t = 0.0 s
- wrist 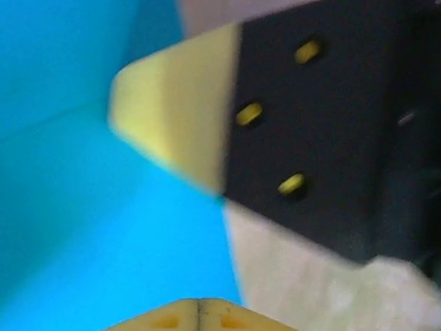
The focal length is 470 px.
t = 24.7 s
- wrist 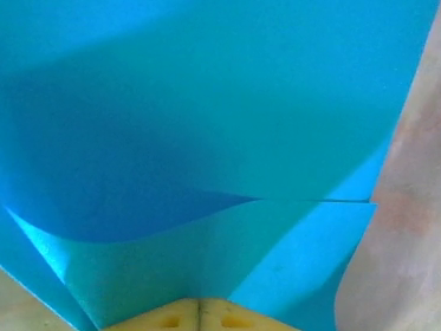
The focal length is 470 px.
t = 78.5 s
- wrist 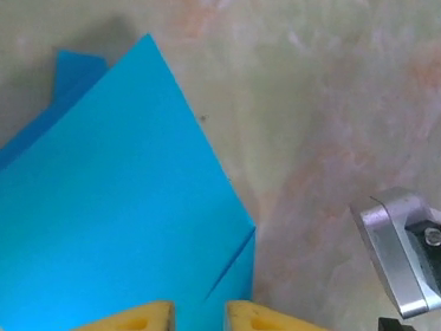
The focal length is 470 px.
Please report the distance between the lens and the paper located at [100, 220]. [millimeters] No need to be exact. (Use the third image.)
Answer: About 153 millimetres from the camera.
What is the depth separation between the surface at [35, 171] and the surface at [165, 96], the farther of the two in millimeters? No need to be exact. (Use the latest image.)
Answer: My estimate is 32 millimetres.
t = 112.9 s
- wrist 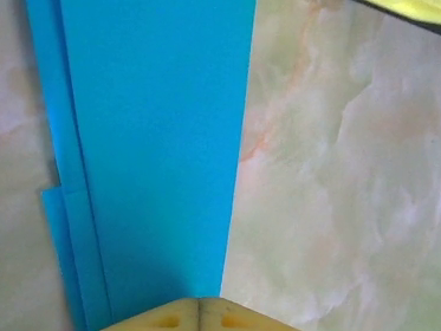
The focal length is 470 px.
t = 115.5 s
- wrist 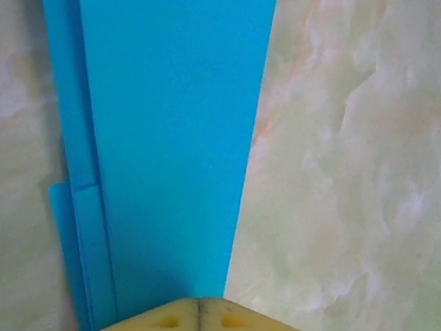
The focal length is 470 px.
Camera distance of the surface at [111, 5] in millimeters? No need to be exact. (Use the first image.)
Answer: 116 millimetres from the camera.
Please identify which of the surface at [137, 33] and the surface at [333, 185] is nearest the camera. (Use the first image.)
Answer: The surface at [333, 185] is closer.
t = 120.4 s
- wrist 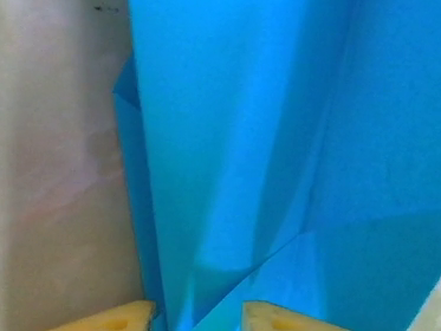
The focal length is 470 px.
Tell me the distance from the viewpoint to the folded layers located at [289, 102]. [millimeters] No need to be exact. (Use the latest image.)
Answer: It's roughly 104 millimetres from the lens.
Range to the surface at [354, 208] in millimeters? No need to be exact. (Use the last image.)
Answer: Roughly 106 millimetres from the viewpoint.
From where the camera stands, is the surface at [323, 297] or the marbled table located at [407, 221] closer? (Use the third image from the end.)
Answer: The surface at [323, 297], by the look of it.
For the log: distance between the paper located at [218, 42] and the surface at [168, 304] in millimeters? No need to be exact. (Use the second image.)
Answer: The distance is about 48 millimetres.
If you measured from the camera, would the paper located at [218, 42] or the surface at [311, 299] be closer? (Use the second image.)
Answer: Closer: the paper located at [218, 42]
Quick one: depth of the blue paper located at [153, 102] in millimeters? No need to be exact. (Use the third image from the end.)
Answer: It's roughly 84 millimetres from the lens.
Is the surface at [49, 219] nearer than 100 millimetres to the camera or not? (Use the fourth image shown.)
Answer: yes
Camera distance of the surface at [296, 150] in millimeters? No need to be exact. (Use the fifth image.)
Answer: Somewhere near 120 millimetres.
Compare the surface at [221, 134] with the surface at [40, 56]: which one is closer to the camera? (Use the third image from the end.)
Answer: The surface at [40, 56] sits closer.
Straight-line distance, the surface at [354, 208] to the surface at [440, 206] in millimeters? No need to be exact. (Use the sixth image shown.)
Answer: My estimate is 18 millimetres.
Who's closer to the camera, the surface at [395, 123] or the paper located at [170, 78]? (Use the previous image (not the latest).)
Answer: Pretty sure it's the paper located at [170, 78].
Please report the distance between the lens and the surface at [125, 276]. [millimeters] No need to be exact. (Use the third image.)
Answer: Roughly 163 millimetres from the viewpoint.
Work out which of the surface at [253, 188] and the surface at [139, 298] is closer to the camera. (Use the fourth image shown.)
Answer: That's the surface at [139, 298].
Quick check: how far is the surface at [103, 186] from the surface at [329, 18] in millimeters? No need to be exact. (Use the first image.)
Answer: About 69 millimetres, straight-line.
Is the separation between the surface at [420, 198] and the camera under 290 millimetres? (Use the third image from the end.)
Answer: yes
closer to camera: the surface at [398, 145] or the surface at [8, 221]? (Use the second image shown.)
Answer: Pretty sure it's the surface at [8, 221].
